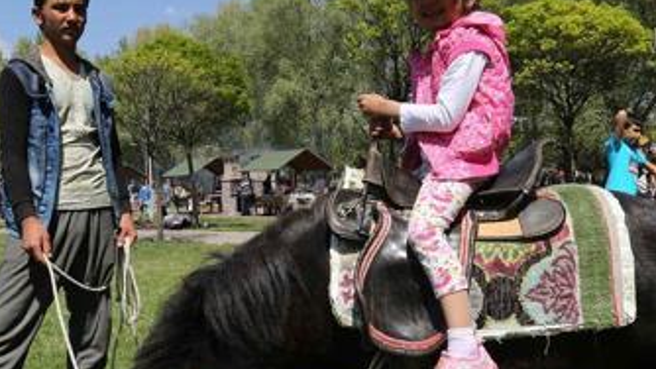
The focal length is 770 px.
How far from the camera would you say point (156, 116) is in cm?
2461

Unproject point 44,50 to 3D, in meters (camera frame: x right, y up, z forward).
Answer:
(-1.64, 0.78, 4.27)

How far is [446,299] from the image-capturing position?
9.87 ft

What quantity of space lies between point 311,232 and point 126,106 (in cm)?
2282

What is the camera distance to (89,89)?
14.4 ft

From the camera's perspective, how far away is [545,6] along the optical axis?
3047 centimetres

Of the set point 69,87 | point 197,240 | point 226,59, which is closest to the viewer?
point 69,87

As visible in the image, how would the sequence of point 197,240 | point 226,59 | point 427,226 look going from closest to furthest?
point 427,226
point 197,240
point 226,59

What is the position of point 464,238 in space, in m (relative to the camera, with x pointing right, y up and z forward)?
(0.53, -0.21, 3.14)

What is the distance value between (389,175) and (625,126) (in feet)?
20.7

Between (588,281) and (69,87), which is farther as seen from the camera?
(69,87)

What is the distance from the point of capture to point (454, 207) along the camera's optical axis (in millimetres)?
3090

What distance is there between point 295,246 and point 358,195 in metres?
0.34

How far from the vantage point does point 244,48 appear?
142 feet

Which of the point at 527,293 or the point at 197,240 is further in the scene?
the point at 197,240

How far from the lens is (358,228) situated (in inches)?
123

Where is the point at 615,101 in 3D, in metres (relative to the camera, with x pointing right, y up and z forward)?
(11.76, 3.51, 33.14)

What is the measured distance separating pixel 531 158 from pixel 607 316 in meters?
0.69

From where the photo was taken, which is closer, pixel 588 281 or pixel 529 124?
pixel 588 281

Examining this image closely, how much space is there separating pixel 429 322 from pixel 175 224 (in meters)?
23.1

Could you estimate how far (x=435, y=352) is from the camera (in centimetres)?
308

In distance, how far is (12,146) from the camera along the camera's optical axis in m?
3.89

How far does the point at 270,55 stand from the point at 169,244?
25.6 m
